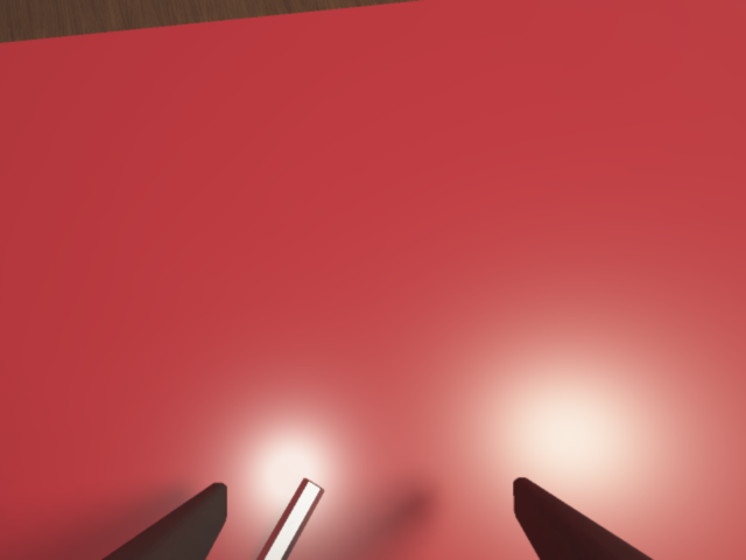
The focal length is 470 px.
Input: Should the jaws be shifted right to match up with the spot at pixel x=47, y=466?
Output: no
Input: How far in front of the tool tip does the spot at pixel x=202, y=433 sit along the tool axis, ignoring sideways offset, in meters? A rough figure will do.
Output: 0.02m
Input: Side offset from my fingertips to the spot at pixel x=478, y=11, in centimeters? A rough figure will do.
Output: right by 6cm
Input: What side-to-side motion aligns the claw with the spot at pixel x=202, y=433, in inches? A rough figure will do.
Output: left by 2in
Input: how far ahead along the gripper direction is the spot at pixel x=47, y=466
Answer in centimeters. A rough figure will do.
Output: 1cm
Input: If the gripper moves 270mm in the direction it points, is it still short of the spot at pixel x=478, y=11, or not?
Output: no
